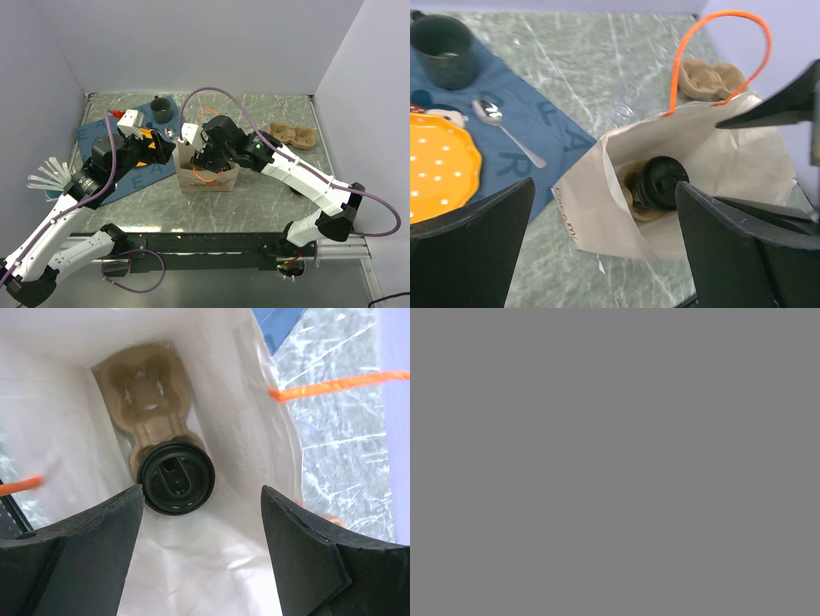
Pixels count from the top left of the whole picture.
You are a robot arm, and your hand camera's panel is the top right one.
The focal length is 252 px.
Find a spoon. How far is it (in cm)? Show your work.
Location: (500, 125)
Endpoints: (475, 100), (542, 167)
Size in the image = sqrt((542 - 475)^2 + (167 - 100)^2) = 95 px
True size: about 17.0 cm
Depth = focal length * true size / size in the image = 252 * 17.0 / 95 = 45.1 cm
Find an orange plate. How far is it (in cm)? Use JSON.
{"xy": [439, 163], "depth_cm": 39.2}
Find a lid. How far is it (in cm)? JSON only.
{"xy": [660, 182], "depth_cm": 38.7}
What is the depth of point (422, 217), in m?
0.36
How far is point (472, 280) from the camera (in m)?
0.09
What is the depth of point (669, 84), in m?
0.66
